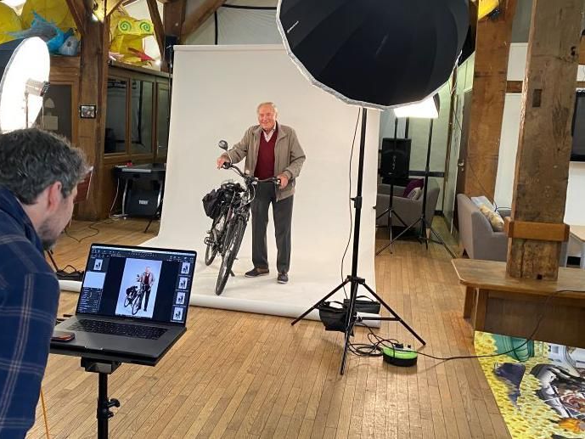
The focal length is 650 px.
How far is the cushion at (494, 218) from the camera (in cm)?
575.8
